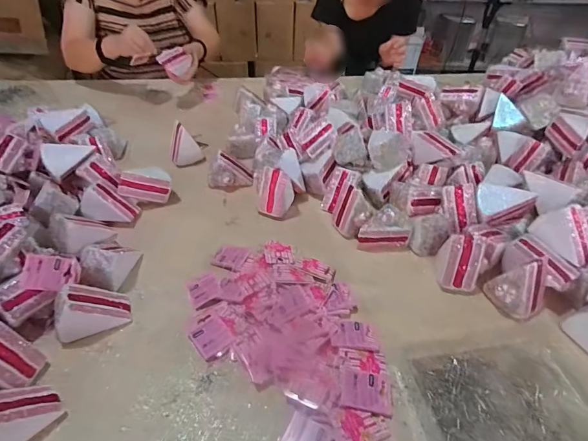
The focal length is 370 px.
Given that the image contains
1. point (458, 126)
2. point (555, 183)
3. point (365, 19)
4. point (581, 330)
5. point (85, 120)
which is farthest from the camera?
point (365, 19)

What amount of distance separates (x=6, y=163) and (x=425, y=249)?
2.408ft

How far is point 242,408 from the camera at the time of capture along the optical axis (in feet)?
1.476

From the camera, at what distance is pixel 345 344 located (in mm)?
489

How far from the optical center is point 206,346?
1.608ft

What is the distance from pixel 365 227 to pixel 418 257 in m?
0.111

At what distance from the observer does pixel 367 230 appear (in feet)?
2.030

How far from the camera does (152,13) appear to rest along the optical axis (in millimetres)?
1165

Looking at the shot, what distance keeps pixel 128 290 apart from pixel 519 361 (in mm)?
566

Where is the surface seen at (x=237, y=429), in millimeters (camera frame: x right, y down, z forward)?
(-67, 248, 438)

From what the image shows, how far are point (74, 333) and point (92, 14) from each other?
3.515 ft

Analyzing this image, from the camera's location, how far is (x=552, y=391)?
1.515ft

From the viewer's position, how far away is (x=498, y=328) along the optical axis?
20.89 inches

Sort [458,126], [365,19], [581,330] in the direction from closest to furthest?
[581,330], [458,126], [365,19]

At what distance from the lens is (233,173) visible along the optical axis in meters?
0.745

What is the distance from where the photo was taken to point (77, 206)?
2.177ft

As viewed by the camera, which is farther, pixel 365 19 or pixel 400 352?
pixel 365 19

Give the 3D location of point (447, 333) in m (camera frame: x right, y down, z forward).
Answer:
(0.219, 0.161, 0.526)

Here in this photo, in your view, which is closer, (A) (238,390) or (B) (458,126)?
(A) (238,390)

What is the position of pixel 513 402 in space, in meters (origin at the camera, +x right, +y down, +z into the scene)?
(0.270, 0.224, 0.454)

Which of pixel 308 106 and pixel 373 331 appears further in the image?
pixel 308 106

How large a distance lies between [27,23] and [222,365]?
242.1 centimetres

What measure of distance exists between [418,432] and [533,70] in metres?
0.943
